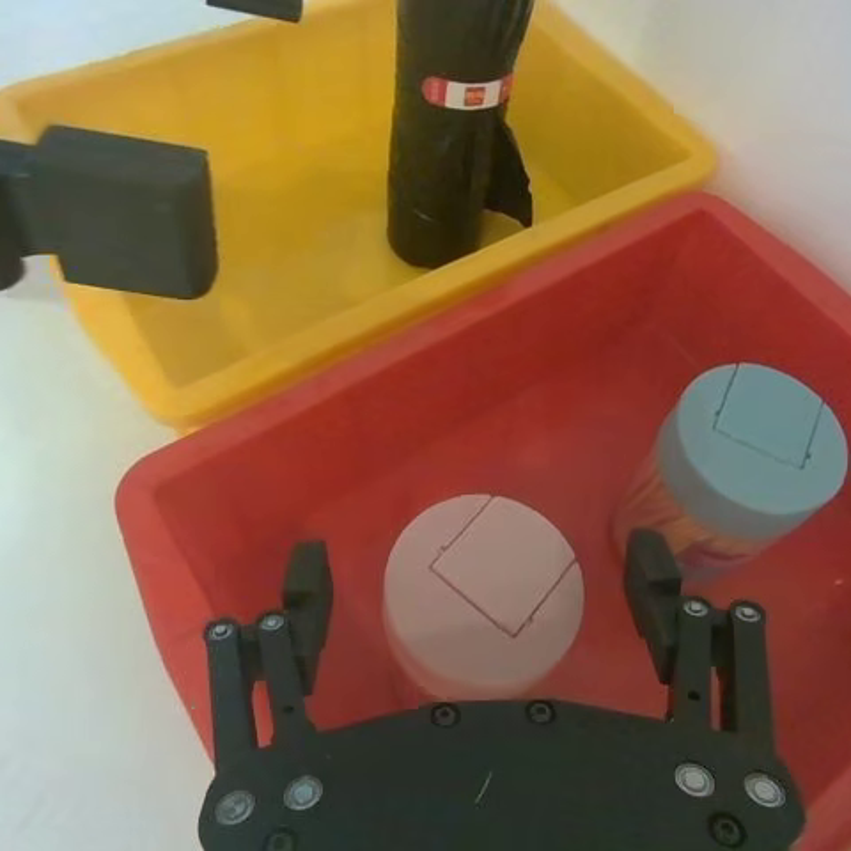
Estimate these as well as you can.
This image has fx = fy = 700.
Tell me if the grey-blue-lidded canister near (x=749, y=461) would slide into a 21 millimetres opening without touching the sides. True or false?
False.
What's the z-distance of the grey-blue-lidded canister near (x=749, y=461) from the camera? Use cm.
19.1
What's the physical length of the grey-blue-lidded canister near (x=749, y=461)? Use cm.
7.1
